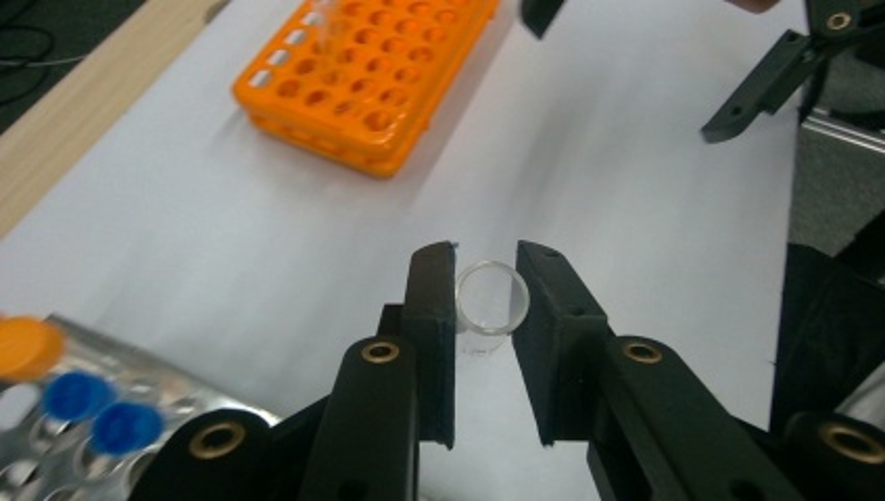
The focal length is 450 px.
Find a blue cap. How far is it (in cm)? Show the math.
Location: (78, 393)
Edge pixels: (79, 372), (79, 420)
Apparent size = 420 - 372 = 48 px
Real size ≈ 1.6 cm
Depth = focal length × real size / apparent size = 450 × 1.6 / 48 = 15.0 cm
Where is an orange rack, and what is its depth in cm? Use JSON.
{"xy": [339, 88], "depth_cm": 30.6}
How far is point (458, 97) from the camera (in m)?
0.37
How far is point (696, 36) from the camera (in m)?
0.41
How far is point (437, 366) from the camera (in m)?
0.08
